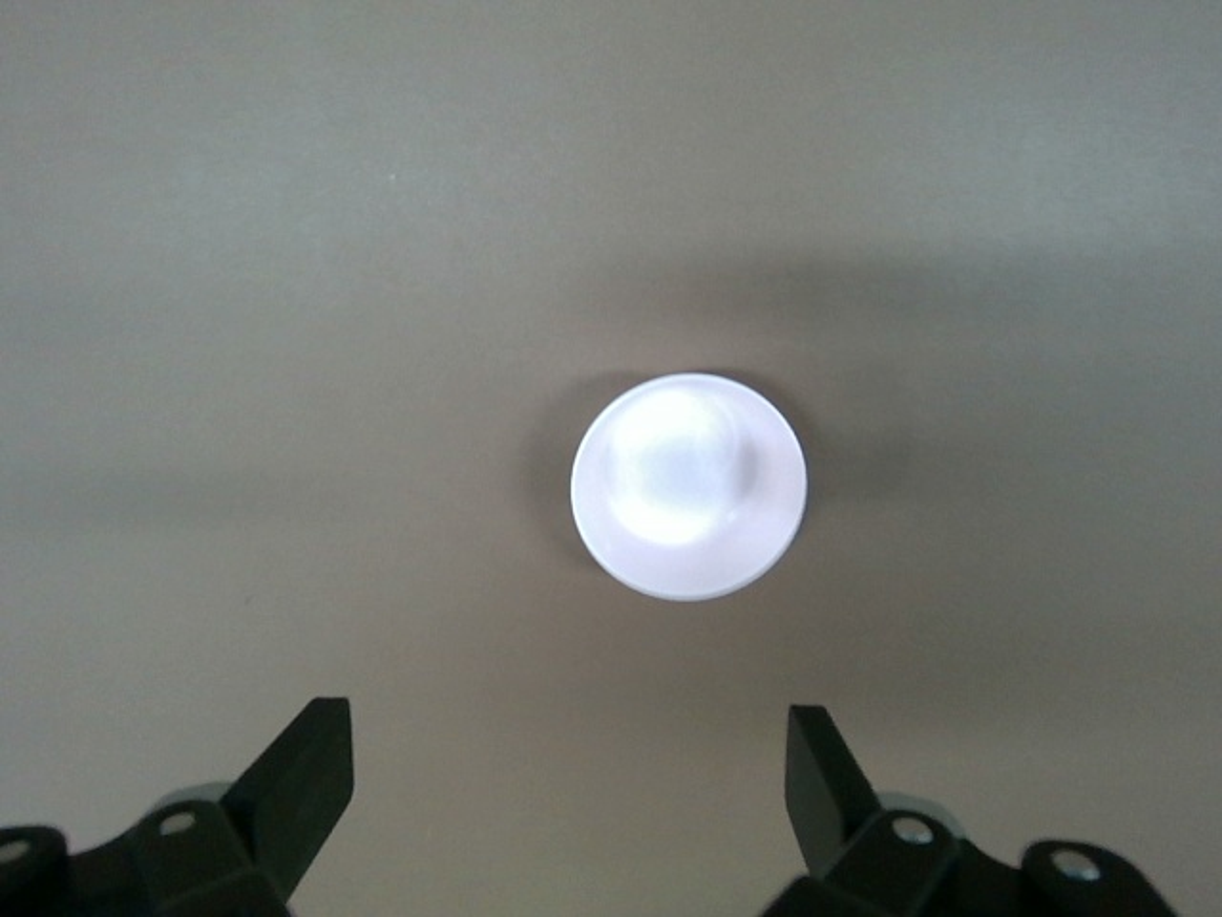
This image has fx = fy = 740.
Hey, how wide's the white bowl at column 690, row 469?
The white bowl at column 690, row 469: about 12.2 centimetres.
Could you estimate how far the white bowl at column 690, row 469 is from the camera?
About 40.5 centimetres from the camera.
